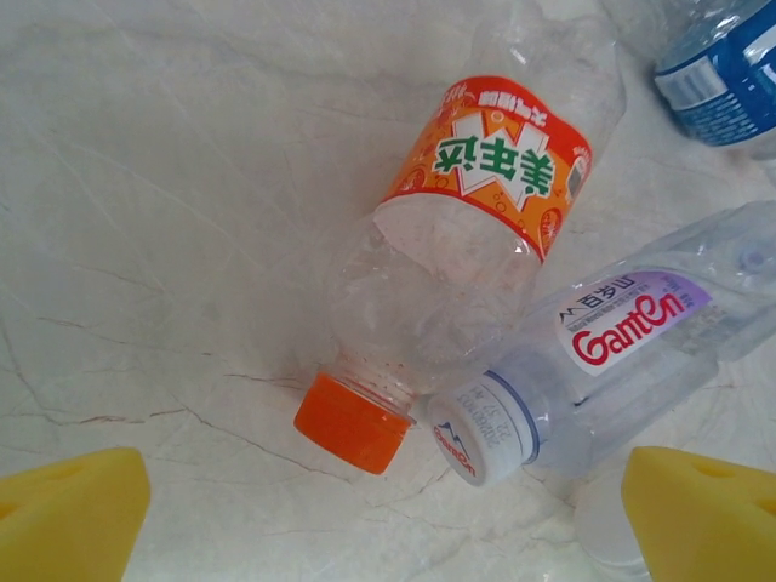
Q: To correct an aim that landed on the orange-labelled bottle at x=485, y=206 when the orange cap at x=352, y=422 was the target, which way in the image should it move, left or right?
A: Left
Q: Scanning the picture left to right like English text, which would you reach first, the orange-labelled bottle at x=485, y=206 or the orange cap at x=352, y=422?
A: The orange cap
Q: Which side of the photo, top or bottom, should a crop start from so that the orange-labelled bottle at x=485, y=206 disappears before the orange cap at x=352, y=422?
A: Top
